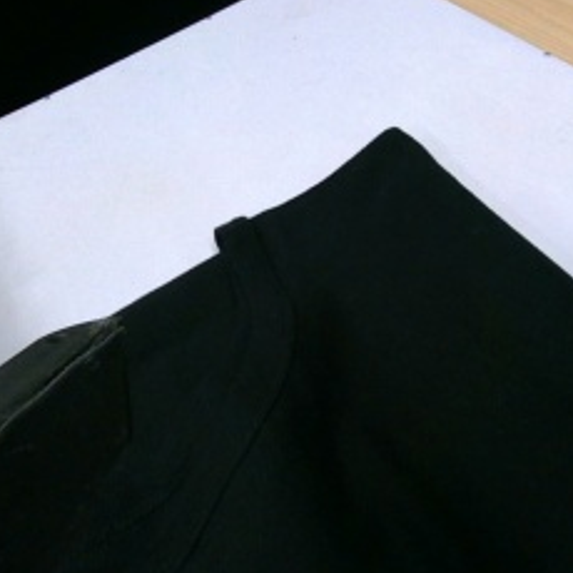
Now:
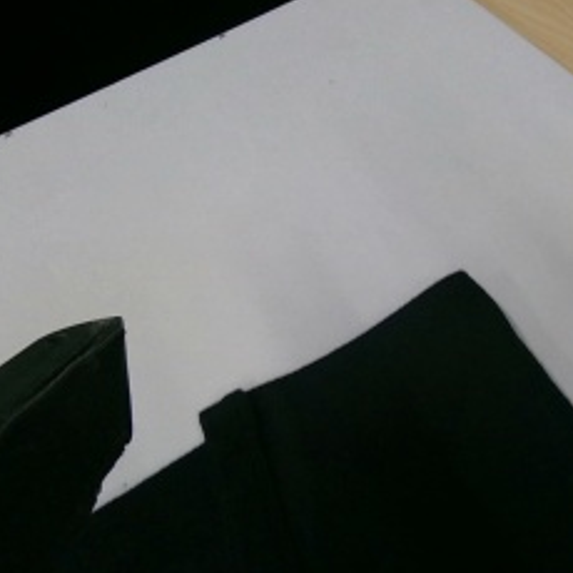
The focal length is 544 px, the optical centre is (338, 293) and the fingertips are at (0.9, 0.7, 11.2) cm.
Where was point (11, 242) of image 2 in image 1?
[58, 164]
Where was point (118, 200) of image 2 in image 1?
[139, 128]
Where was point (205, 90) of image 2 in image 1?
[198, 53]
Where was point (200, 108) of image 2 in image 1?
[195, 65]
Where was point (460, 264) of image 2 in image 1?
[394, 124]
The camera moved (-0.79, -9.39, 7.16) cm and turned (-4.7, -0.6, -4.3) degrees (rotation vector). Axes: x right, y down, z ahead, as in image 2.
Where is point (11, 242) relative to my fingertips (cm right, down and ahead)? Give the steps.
Match in image 1: (58, 164)
Lens distortion: small
Without the rotation = (58, 164) rotated by (4.7, 0.6, 4.3) degrees = (71, 96)
Disparity in y = 96 - 242 = -146 px
Pixels from centre = 96 - 293 = -197 px
Depth = (focal length * move down - pixels from centre * move ahead) / disparity = (544 * (-9.39) - (-197) * 7.16) / (-146) = (-5108.16 - (-1410.52)) / (-146) = -3697.64 / (-146) = 25.3 cm
Right of the camera ~ -15.4 cm
Down from the camera ~ -2.4 cm
From the fingertips = (right, down, depth) - fingertips = (-15.4, -2.4, 25.3) - (0.9, 0.7, 11.2) = (-16.3, -3.1, 14.1) cm
If I closed now, would that point be between the fingertips? no
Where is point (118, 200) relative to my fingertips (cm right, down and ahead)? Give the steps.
Match in image 1: (139, 128)
Lens distortion: small
Without the rotation = (139, 128) rotated by (4.7, 0.6, 4.3) degrees = (155, 64)
Disparity in y = 64 - 200 = -136 px
Pixels from centre = 64 - 293 = -229 px
Depth = (focal length * move down - pixels from centre * move ahead) / disparity = (544 * (-9.39) - (-229) * 7.16) / (-136) = (-5108.16 - (-1639.64)) / (-136) = -3468.52 / (-136) = 25.5 cm
Right of the camera = (x - centre x) * depth / focal length = (118 - 338) * 25.5 / 544 = -10.3 cm
Down from the camera = (y - centre y) * depth / focal length = (200 - 293) * 25.5 / 544 = -4.4 cm
From the fingertips = (right, down, depth) - fingertips = (-10.3, -4.4, 25.5) - (0.9, 0.7, 11.2) = (-11.2, -5.1, 14.3) cm
If I closed now, would that point be between the fingertips? no
